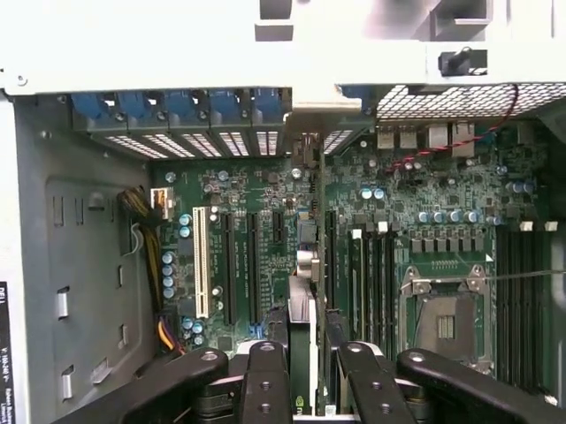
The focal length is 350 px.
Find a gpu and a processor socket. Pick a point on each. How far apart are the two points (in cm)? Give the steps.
Gpu: at (302, 310), depth ~ 14.4 cm
Processor socket: at (443, 322), depth ~ 28.7 cm
Difference across the image ~ 13.5 cm
Depth difference = 28.7 - 14.4 = 14.3 cm
Total distance = sqrt(difference across the image**2 + depth difference**2) = sqrt(13.5**2 + 14.3**2) = 19.7 cm
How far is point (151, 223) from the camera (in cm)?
22.1
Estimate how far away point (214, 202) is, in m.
0.279
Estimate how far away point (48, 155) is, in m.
0.152
